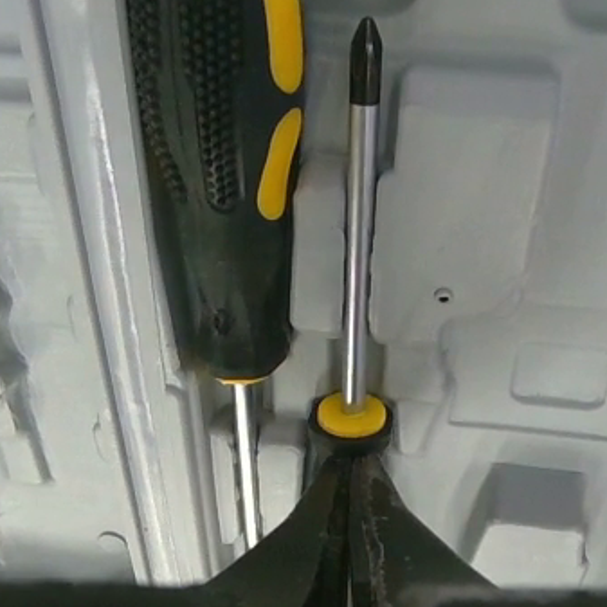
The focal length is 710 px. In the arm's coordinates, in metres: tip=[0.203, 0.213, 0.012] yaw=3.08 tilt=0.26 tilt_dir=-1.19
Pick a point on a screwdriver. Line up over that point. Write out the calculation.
Screwdriver: at (213, 0)
Where the gripper would land: (355, 438)
Error right in the picture ≈ -0.015 m
Error up in the picture ≈ 0.089 m
Picture right, in the arm's axes = (cos(yaw), sin(yaw)) = (cos(3.08), sin(3.08)) = (-0.998, 0.062)
Picture up, in the arm's axes = (-sin(yaw), cos(yaw)) = (-0.062, -0.998)
Move = error right * picture right + error up * picture up = -0.015 * (-0.998, 0.062) + 0.089 * (-0.062, -0.998) = (0.009, -0.090) m
New position = tip + move = (0.203, 0.213) + (0.009, -0.090) = (0.212, 0.123) m
Distance to move = sqrt(0.009^2 + (-0.090)^2) = 0.090 m
Lined up before moving (within 0.02 m)? 0.090 >= 0.02, so no
